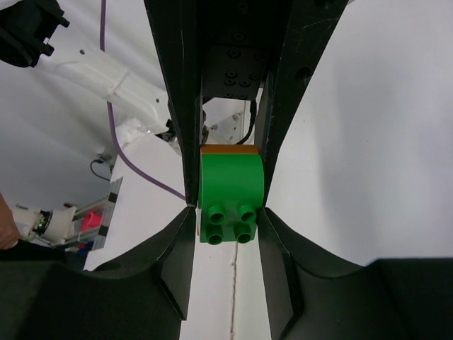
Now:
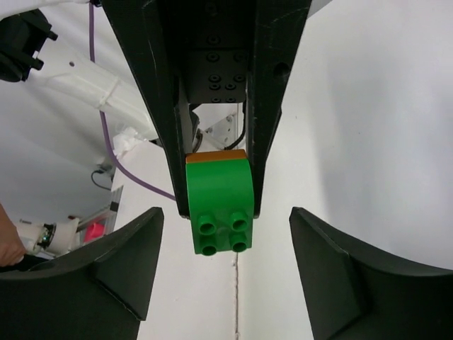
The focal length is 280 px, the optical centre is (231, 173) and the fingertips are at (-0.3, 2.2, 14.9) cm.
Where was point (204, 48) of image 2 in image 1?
[227, 44]
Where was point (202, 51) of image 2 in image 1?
[225, 46]
